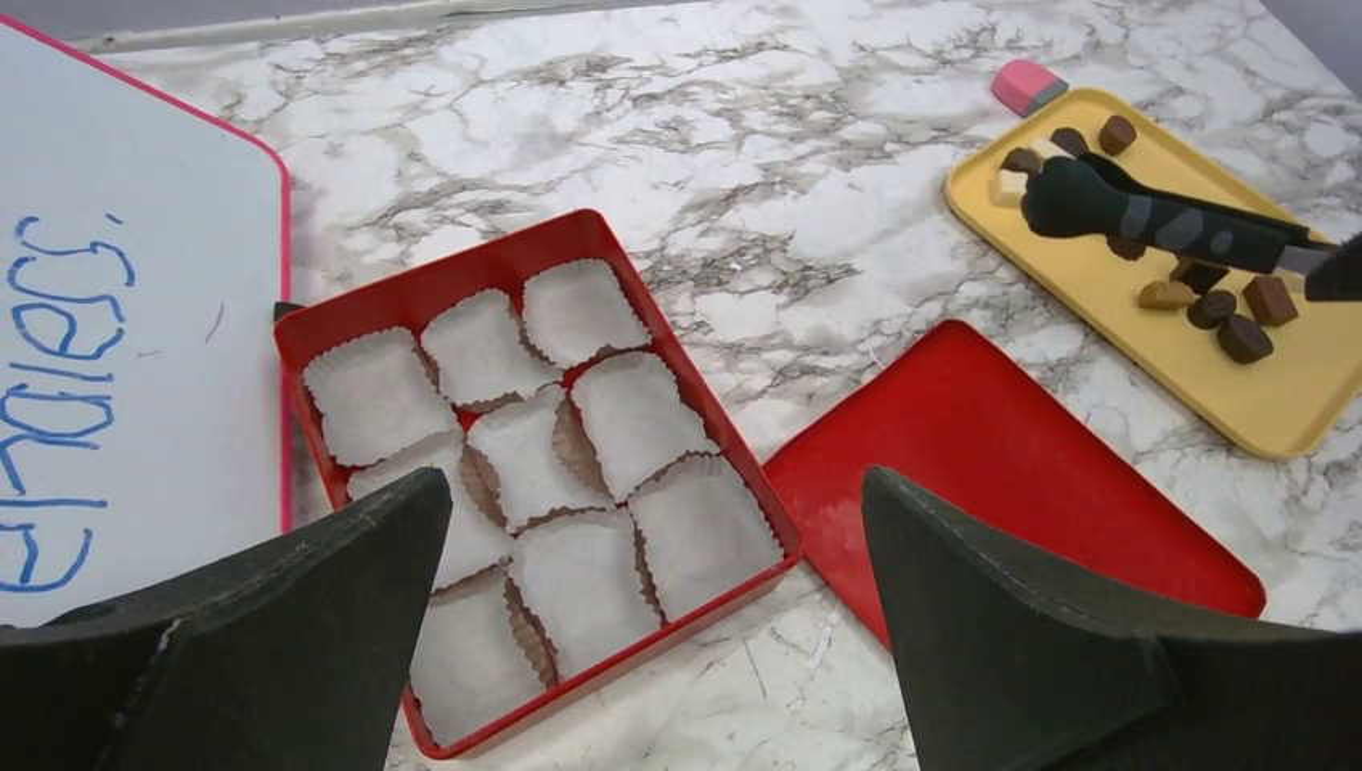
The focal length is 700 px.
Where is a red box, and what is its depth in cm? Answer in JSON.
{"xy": [399, 301], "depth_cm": 41.6}
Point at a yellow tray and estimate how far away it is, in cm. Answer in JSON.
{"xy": [1274, 402], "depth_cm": 47.5}
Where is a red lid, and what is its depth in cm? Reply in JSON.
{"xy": [953, 421], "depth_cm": 44.8}
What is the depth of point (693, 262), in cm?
49.5
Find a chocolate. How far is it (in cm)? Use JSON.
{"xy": [1240, 338], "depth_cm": 47.7}
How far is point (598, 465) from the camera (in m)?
0.40
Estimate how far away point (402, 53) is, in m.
0.58
